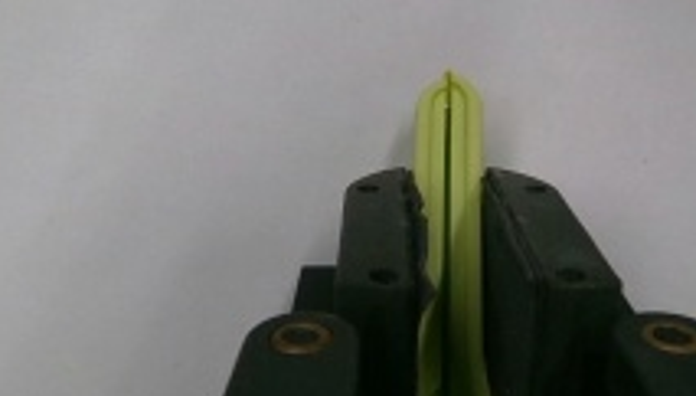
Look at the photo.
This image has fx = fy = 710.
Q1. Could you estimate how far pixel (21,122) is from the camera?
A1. ~13.2 cm

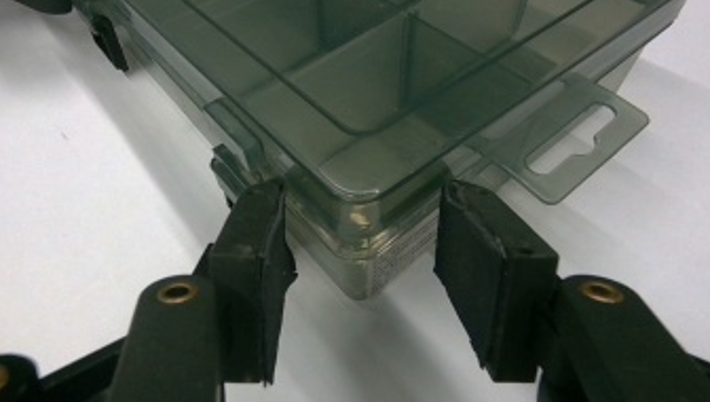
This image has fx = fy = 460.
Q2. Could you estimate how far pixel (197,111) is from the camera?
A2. ~14.4 cm

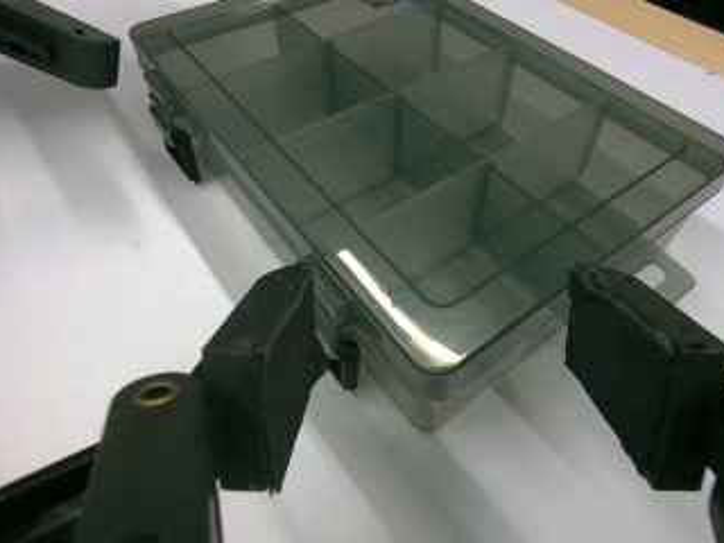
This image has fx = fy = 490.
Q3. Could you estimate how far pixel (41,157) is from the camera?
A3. ~23.3 cm

